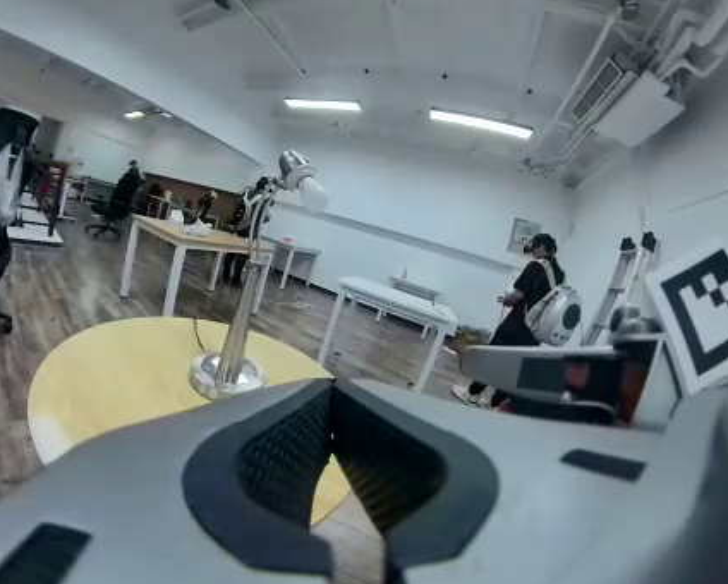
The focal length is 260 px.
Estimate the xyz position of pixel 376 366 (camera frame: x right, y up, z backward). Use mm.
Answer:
(130, -725, -2531)

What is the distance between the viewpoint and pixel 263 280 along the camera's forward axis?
2656 mm

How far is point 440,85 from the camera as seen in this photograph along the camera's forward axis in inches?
106.88

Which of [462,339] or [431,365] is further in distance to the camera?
[462,339]

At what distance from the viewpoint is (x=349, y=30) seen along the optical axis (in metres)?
2.117

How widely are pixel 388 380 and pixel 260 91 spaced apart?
16.387 feet

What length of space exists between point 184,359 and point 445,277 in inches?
161.26

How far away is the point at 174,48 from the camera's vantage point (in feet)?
6.626

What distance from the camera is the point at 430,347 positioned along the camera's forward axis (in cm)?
355.9

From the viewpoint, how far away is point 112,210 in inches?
117.08

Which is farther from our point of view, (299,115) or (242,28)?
(299,115)

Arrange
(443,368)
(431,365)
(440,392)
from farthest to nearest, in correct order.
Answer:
1. (443,368)
2. (440,392)
3. (431,365)

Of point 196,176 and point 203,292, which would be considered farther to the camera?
point 196,176

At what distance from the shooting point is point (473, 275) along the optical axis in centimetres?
407.4

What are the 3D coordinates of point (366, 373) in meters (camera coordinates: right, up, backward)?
(0.030, -0.729, -2.321)

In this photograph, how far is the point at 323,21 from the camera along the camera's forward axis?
202.5 cm

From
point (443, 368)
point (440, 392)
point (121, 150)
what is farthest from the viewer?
point (121, 150)

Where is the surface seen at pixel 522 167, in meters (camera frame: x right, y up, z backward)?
(2.606, 1.887, -3.592)

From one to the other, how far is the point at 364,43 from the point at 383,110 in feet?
4.213

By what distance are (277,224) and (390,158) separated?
8.499 ft

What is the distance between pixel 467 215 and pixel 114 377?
14.596 ft

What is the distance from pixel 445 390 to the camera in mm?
2489

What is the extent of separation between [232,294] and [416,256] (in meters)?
2.887
